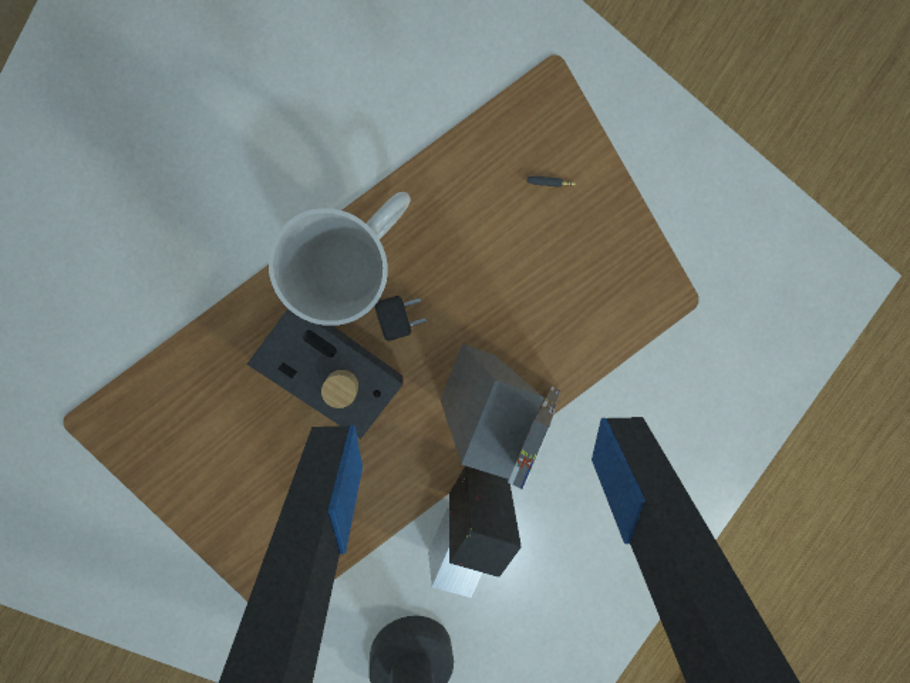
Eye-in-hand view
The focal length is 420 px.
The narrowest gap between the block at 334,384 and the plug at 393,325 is 0.020 metres.
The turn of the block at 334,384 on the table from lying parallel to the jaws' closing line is 39°.
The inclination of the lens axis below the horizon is 78°.
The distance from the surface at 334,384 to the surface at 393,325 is 0.073 metres.
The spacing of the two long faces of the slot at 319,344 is 0.011 metres.
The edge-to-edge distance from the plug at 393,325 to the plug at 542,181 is 0.147 metres.
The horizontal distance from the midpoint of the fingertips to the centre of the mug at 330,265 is 0.097 metres.
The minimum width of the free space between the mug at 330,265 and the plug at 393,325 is 0.006 metres.
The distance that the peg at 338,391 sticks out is 0.020 metres.
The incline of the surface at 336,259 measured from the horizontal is 0°.
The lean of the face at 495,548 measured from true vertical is 73°.
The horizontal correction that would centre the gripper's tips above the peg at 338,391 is 0.087 metres.
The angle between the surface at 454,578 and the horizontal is 0°.
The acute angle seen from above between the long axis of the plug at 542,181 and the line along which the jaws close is 5°.
